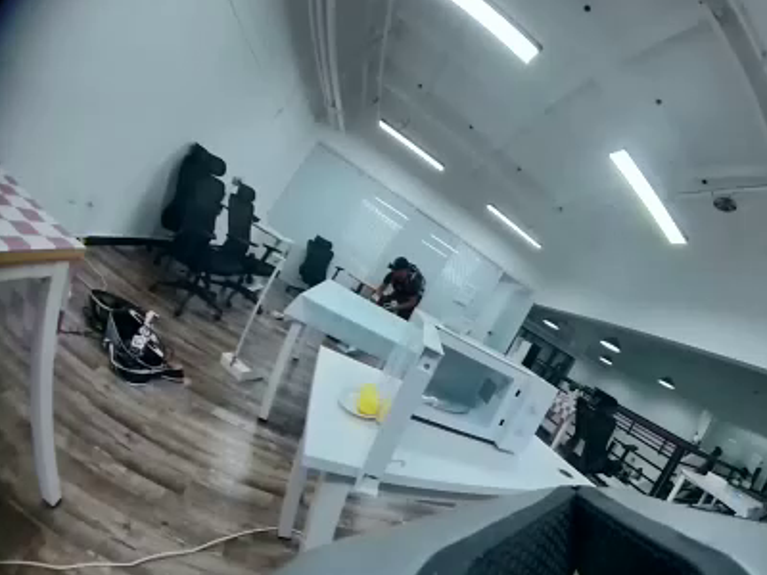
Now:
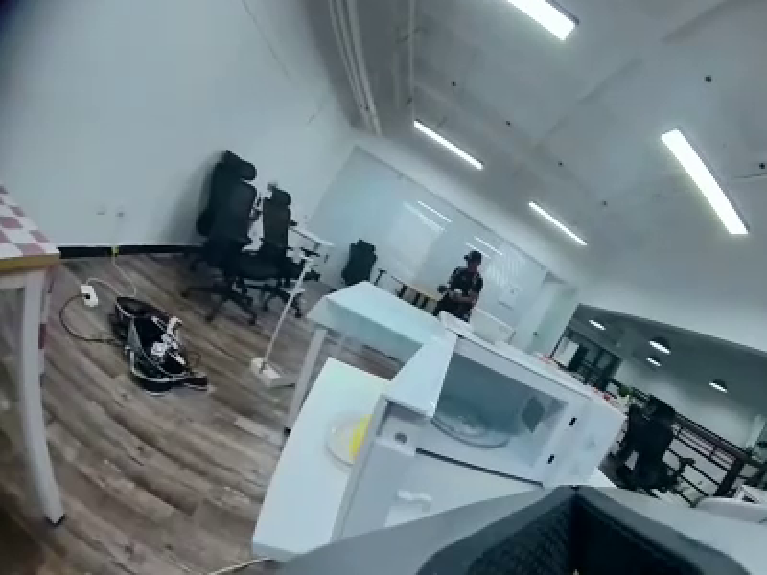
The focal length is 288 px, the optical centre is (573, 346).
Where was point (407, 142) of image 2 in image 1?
[370, 140]
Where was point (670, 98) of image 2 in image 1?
[622, 117]
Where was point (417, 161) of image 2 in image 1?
[378, 160]
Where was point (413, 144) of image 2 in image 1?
[375, 143]
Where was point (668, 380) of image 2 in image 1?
[619, 378]
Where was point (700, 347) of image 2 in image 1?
[649, 347]
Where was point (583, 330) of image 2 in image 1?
[537, 330]
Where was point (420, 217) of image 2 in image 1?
[379, 215]
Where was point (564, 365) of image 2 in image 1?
[519, 362]
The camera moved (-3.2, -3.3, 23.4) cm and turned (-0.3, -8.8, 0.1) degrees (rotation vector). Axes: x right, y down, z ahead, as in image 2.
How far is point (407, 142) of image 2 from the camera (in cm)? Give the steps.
In image 1: (370, 140)
Lens distortion: too large to triangulate
Depth by eye: about 419.8 cm
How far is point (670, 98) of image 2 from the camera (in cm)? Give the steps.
In image 1: (622, 117)
Lens distortion: too large to triangulate
Depth by eye: about 232.5 cm
